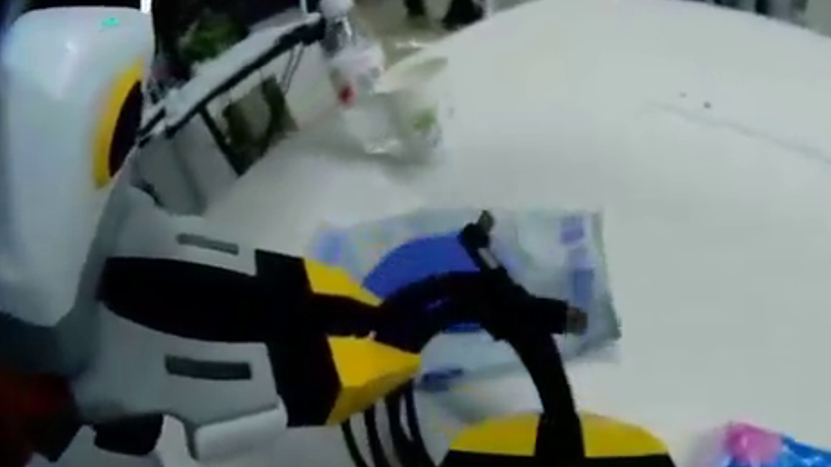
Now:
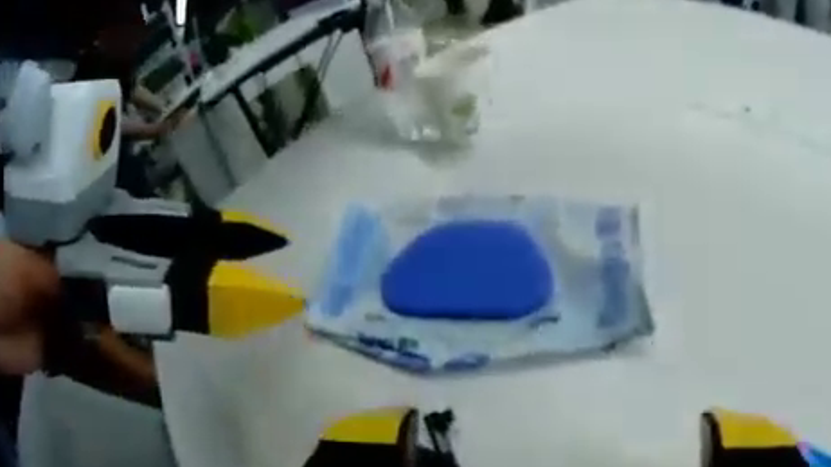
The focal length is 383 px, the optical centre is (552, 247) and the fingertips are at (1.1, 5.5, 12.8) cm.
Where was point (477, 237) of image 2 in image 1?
[444, 252]
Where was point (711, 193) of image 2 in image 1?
[674, 194]
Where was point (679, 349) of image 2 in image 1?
[647, 350]
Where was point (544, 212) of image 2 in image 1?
[508, 223]
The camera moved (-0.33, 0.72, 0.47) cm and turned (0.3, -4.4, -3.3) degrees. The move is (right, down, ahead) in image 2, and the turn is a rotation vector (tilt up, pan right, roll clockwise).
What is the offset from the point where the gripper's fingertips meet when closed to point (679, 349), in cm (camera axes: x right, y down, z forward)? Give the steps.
Same point in image 1: (647, 350)
Lens distortion: too large to triangulate
Depth ≈ 19.3 cm
Right of the camera ≈ 6.8 cm
Down from the camera ≈ 5.5 cm
Offset = (right, down, depth) - fingertips = (6.8, 5.5, 19.3) - (1.1, 5.5, 12.8) = (5.7, 0.0, 6.5) cm
Between the fingers? no
